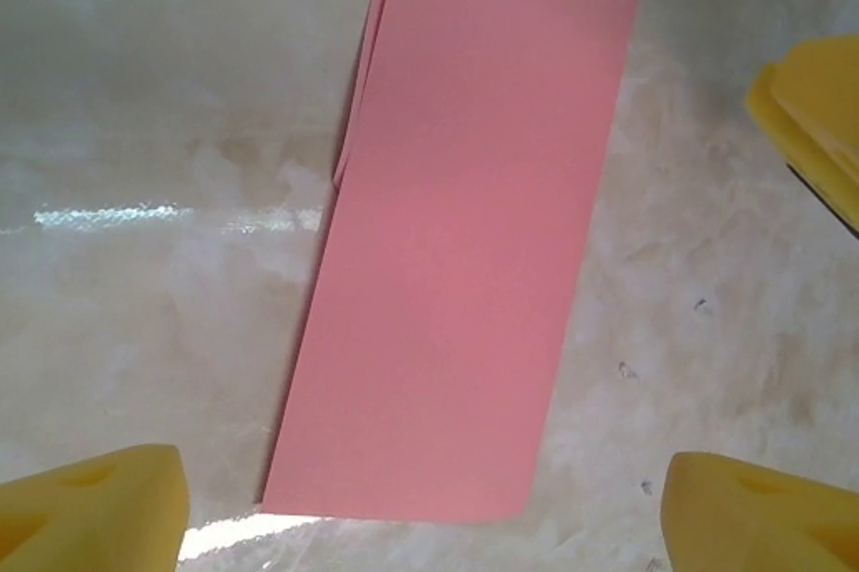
forward reach from the fingertips to the pink paper at (415, 418) (centimetres) = 8.5
the pink paper at (415, 418) offset left or right of the fingertips (centimetres; count right as positive) = -0.3
